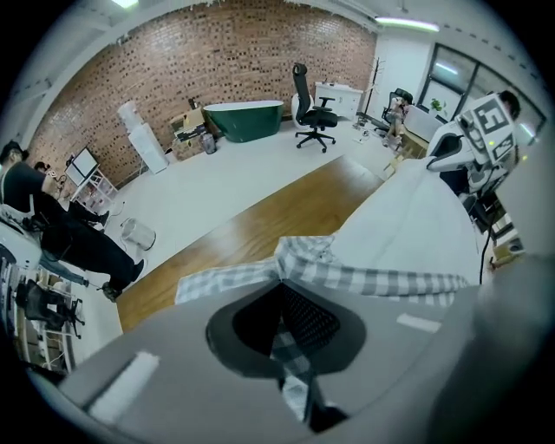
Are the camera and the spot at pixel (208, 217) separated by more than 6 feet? no
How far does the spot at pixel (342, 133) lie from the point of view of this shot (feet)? approx. 7.2 feet
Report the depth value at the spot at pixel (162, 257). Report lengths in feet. approx. 3.3 feet
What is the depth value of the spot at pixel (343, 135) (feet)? approx. 7.0 feet
